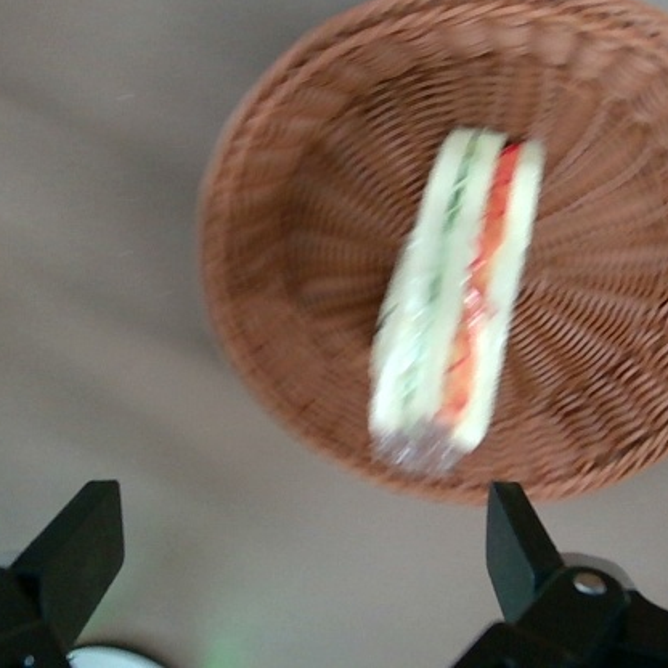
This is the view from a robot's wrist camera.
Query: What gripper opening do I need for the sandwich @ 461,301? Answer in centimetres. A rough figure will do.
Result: 6
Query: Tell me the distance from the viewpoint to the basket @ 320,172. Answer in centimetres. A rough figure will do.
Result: 34
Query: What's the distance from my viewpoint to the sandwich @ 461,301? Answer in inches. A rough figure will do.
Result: 11
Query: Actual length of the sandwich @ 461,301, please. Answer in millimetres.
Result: 165
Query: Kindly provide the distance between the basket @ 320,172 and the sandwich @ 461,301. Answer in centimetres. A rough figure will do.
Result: 12
